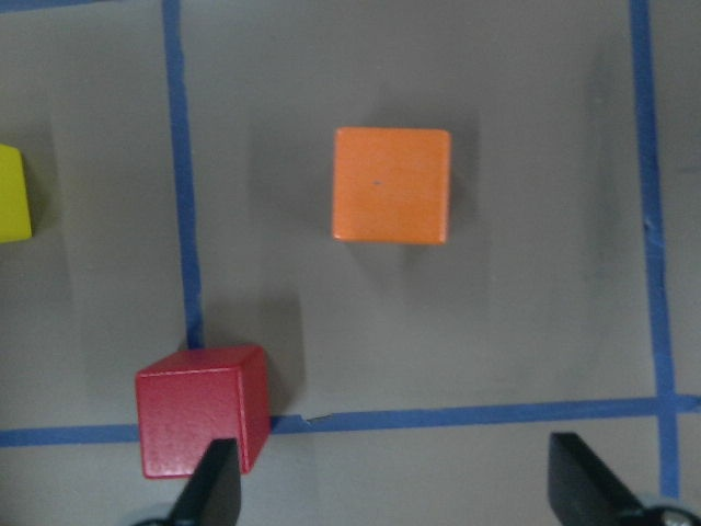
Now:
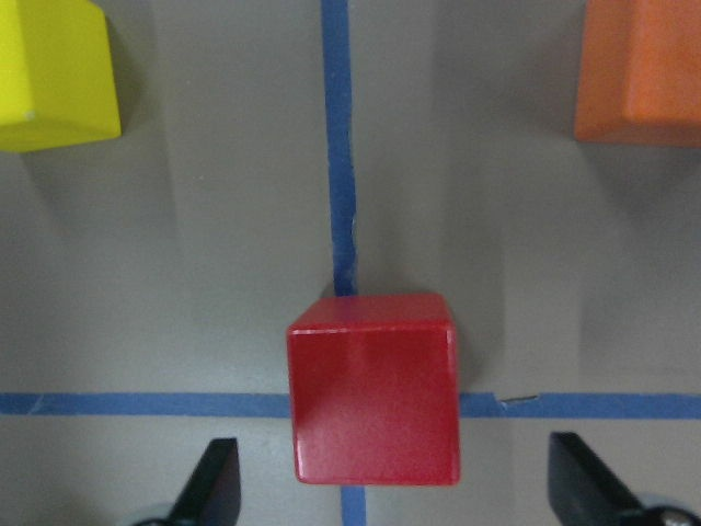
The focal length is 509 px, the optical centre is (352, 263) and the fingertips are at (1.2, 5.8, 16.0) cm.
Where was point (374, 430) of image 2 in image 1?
[195, 440]
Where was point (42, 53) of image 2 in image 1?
out of view
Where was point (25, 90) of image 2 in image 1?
out of view
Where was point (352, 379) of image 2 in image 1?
[179, 406]
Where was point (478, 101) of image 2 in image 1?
[278, 214]
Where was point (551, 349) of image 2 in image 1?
[337, 381]
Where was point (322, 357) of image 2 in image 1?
[159, 392]
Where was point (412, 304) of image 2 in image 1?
[232, 353]
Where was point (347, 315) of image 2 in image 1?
[183, 362]
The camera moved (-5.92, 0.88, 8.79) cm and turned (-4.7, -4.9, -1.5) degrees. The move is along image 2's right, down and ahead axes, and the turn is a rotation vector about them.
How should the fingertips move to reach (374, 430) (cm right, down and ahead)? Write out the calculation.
Same point in image 1: (195, 440)
Lens distortion: small
Without the rotation = (195, 440) rotated by (4.7, 4.9, 1.5) degrees = (241, 388)
Shift in x = 241 − 374 = -133 px
Pixels from centre = 241 − 352 = -111 px
Depth = (focal length × move right − pixels from centre × move ahead) / shift = (509 × (-5.92) − (-111) × 8.79) / (-133) = (-3013.28 − (-975.69)) / (-133) = -2037.59 / (-133) = 15.3 cm
Right of the camera = (x − centre x) × depth / focal length = (374 − 352) × 15.3 / 509 = 0.7 cm
Down from the camera = (y − centre y) × depth / focal length = (430 − 263) × 15.3 / 509 = 5.0 cm
From the fingertips = (right, down, depth) − fingertips = (0.7, 5.0, 15.3) − (1.2, 5.8, 16.0) = (-0.5, -0.8, -0.7) cm
If I closed now, would that point be between the fingertips? yes
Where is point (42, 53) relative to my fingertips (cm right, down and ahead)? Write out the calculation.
Same point in image 1: out of view, so can't triangulate
Depth by eye ≈ 15.7 cm
Right of the camera = (x − centre x) × depth / focal length = (42 − 352) × 15.7 / 509 = -9.6 cm
Down from the camera = (y − centre y) × depth / focal length = (53 − 263) × 15.7 / 509 = -6.5 cm
From the fingertips = (right, down, depth) − fingertips = (-9.6, -6.5, 15.7) − (1.2, 5.8, 16.0) = (-10.8, -12.3, -0.3) cm
If I closed now, would that point be between the fingertips? no
